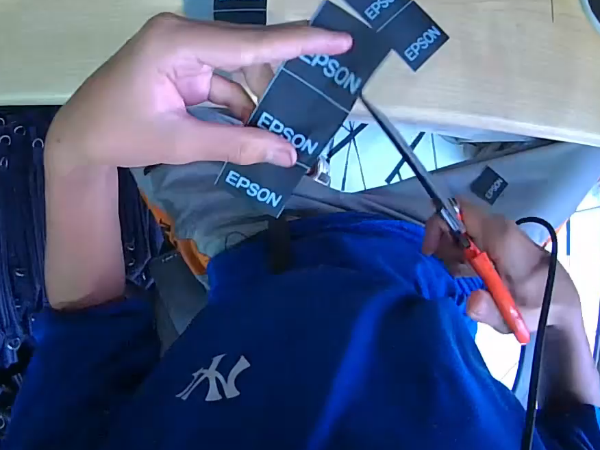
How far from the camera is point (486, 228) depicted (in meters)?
0.253

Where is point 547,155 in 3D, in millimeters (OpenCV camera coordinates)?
(350, -88, 513)

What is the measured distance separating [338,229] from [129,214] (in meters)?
0.544

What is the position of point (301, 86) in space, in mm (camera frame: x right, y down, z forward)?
(1, -65, 192)

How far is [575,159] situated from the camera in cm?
50.4

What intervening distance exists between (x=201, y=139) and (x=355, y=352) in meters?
0.174

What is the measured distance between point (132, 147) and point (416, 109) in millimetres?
189

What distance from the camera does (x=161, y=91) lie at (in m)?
0.174

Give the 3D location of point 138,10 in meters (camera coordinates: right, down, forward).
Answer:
(-0.121, -0.161, 0.271)

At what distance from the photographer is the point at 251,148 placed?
0.198 metres

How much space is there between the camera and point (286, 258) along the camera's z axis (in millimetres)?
486

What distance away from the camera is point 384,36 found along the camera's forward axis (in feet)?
0.875

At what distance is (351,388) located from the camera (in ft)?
0.774

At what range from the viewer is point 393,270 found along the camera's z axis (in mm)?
466

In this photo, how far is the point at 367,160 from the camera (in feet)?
3.270
